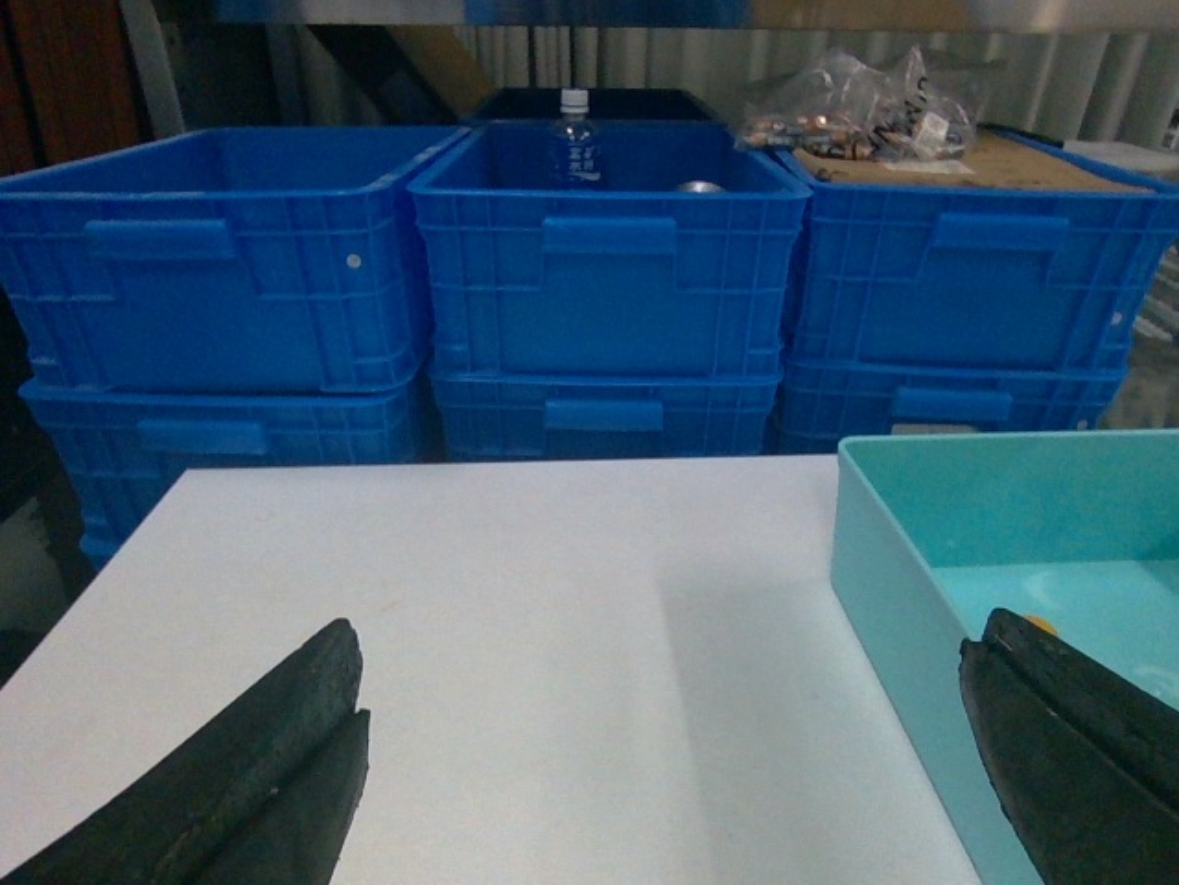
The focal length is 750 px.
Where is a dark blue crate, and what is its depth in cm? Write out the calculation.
Location: (498, 419)
Endpoints: (442, 416), (764, 420)
Size in pixels = sqrt((764 - 442)^2 + (420 - 416)^2) = 322 px
Physical size ≈ 29.3 cm
Depth = focal length * physical size / size in pixels = 750 * 29.3 / 322 = 68.2 cm
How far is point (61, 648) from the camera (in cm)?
44.2
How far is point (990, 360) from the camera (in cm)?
68.2
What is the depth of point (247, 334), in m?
0.581
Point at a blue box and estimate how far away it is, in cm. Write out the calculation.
Location: (632, 277)
Endpoints: (428, 250), (789, 250)
Size in pixels = 789 - 428 = 361 px
Physical size ≈ 29.0 cm
Depth = focal length * physical size / size in pixels = 750 * 29.0 / 361 = 60.2 cm
